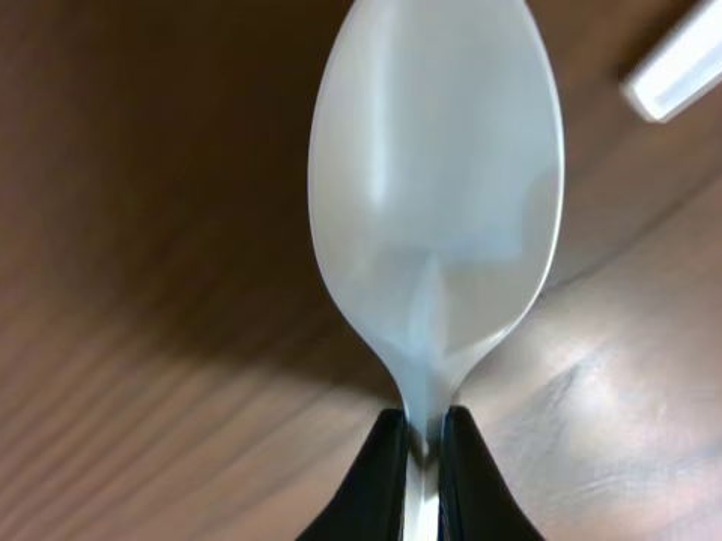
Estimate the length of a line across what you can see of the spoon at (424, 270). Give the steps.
Real span: about 4.1 cm
Endpoints: (321, 270), (546, 270)
Apparent span = 546 - 321 = 225 px
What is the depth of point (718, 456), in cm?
11.2
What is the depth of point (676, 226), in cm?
9.2
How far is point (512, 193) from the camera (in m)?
0.083
